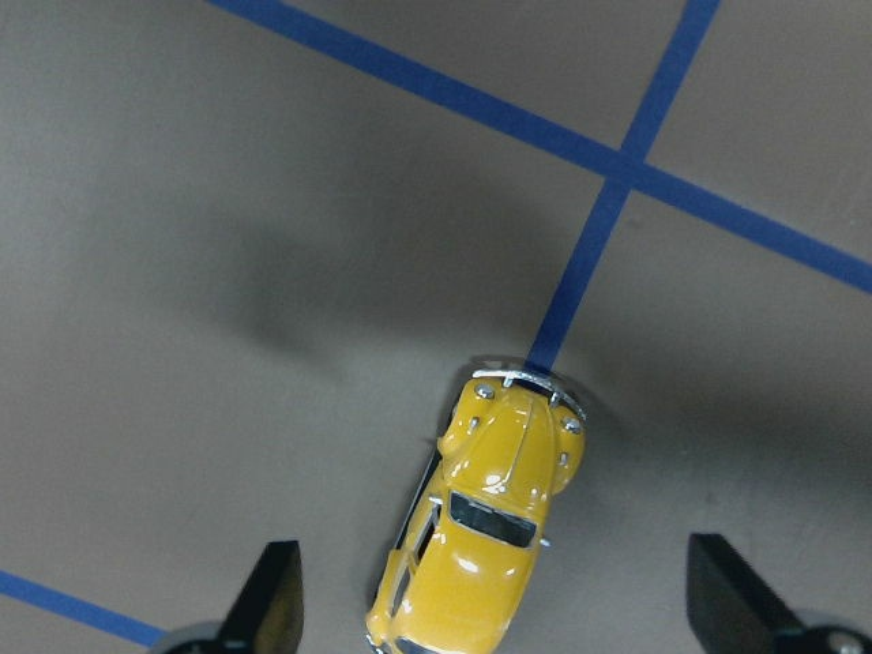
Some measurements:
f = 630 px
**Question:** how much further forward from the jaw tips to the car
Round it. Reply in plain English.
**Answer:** Along where the gripper points, the separation between its tips and the car is 4 centimeters.

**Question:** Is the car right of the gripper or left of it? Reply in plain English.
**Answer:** To bring the tool in line with the car, nudge it right.

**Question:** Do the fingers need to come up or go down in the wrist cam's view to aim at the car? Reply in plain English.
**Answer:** From the wrist cam's viewpoint, getting the tool on the car means going up.

